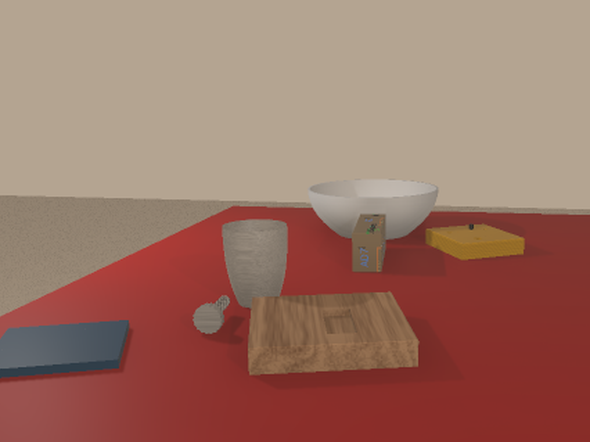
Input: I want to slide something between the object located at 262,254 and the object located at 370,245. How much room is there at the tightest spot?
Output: Roughly 11.2 centimeters.
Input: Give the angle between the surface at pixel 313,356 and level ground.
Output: Roughly 90 degrees.
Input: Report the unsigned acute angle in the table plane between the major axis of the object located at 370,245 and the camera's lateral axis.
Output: Roughly 81 degrees.
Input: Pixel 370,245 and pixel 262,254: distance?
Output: Roughly 16.7 centimeters.
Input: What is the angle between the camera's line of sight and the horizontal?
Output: Roughly 11 degrees.
